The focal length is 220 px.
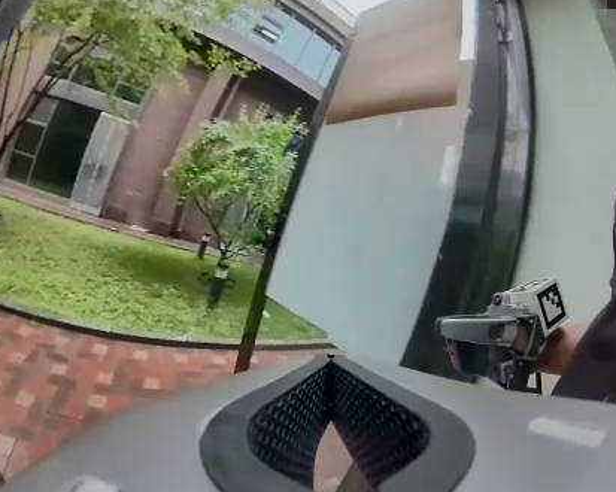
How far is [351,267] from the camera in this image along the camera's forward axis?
70.0 cm

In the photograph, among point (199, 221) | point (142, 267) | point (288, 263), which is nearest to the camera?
point (288, 263)

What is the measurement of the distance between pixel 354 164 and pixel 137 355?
1.815m

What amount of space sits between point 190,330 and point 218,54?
3795 millimetres

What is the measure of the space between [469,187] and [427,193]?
4.54 inches

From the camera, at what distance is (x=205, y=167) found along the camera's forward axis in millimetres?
2947

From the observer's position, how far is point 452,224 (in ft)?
1.641

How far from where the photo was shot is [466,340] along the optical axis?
9.18 inches

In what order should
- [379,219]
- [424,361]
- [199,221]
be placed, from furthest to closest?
1. [199,221]
2. [379,219]
3. [424,361]

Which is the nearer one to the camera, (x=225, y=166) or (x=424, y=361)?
(x=424, y=361)

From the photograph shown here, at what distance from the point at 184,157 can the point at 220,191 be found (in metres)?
0.790

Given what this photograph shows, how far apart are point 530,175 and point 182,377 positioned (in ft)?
6.380

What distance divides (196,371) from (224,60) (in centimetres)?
418.9

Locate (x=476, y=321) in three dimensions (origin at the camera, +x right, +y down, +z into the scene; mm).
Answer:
(211, 95, 231)

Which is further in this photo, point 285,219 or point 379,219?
point 285,219

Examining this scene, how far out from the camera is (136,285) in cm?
225.8

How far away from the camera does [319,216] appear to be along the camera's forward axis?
84.9cm

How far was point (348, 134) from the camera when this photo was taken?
83.4 cm

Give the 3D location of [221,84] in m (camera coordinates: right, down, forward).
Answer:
(-2.552, -4.662, 5.576)

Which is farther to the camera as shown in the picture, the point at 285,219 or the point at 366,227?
the point at 285,219

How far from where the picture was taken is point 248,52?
5.365 metres

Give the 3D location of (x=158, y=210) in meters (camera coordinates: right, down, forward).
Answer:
(-3.985, -0.948, 5.472)

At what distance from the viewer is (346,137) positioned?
837 millimetres
